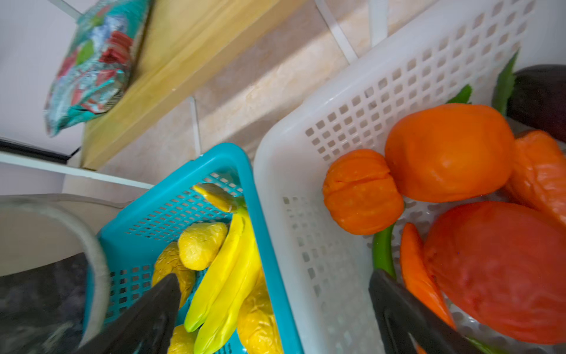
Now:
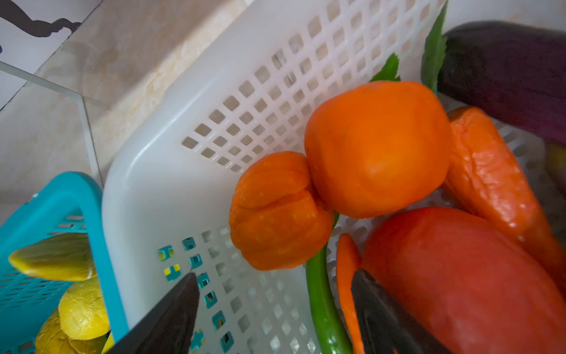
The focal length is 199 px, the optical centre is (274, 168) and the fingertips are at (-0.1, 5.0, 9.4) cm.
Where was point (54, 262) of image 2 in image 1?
[216, 195]
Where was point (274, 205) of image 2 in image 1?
[365, 180]
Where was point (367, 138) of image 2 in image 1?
[444, 140]
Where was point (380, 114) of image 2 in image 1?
[456, 125]
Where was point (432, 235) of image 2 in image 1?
[492, 216]
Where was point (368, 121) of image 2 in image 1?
[446, 128]
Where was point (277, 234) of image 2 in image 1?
[366, 199]
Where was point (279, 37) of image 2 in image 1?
[387, 69]
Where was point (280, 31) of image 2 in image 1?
[389, 65]
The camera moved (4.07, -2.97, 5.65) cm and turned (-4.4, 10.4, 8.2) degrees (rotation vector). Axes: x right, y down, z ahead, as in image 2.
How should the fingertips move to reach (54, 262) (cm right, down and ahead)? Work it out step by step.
Match in image 1: (216, 195)
Lens distortion: small
Without the rotation = (216, 195) rotated by (4.4, -10.4, -8.2) degrees = (179, 192)
Parallax in x = 179 − 54 = 125 px
Pixels from centre = 179 − 274 = -95 px
Depth = (focal length × move right − pixels from centre × move ahead) / parallax = (199 × 4.07 − (-95) × 5.65) / 125 = (809.93 − (-536.75)) / 125 = 1346.68 / 125 = 10.8 cm
Right of the camera ≈ -12.0 cm
Down from the camera ≈ 4.9 cm
Offset = (right, down, depth) − fingertips = (-12.0, 4.9, 10.8) − (-0.1, 5.0, 9.4) = (-11.9, -0.1, 1.4) cm
Is that point where the fingertips would close? no
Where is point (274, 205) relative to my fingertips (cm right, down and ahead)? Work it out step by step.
Match in image 1: (365, 180)
Lens distortion: small
Without the rotation = (365, 180) rotated by (4.4, -10.4, -8.2) degrees = (324, 155)
Parallax in x = 324 − 274 = 50 px
Pixels from centre = 324 − 274 = 50 px
Depth = (focal length × move right − pixels from centre × move ahead) / parallax = (199 × 4.07 − 50 × 5.65) / 50 = (809.93 − 282.5) / 50 = 527.43 / 50 = 10.5 cm
Right of the camera ≈ 0.0 cm
Down from the camera ≈ 1.8 cm
Offset = (right, down, depth) − fingertips = (0.0, 1.8, 10.5) − (-0.1, 5.0, 9.4) = (0.1, -3.2, 1.1) cm
Is that point where the fingertips would close? no
